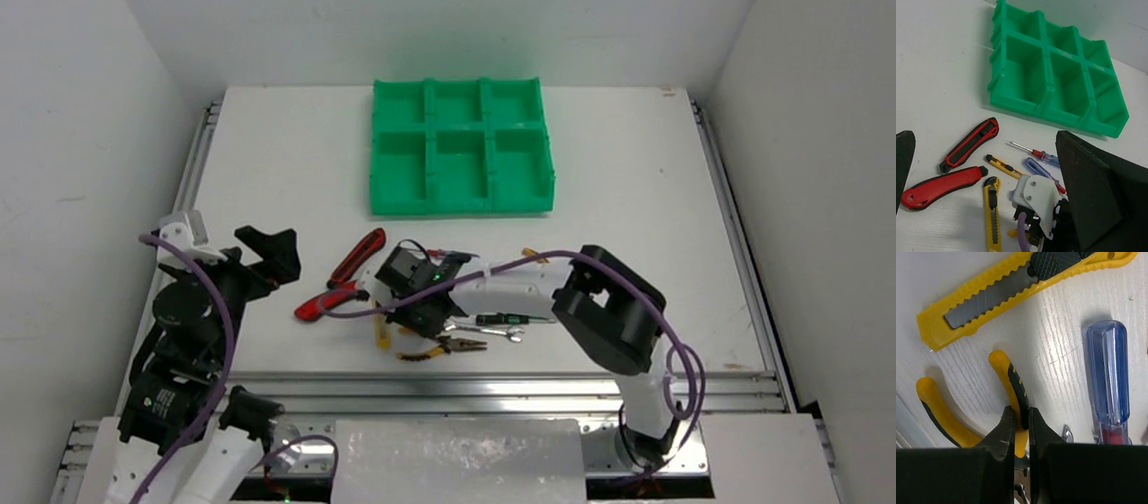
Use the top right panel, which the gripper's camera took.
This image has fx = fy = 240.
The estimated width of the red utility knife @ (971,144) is 3 cm.
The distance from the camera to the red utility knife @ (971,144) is 44 cm.
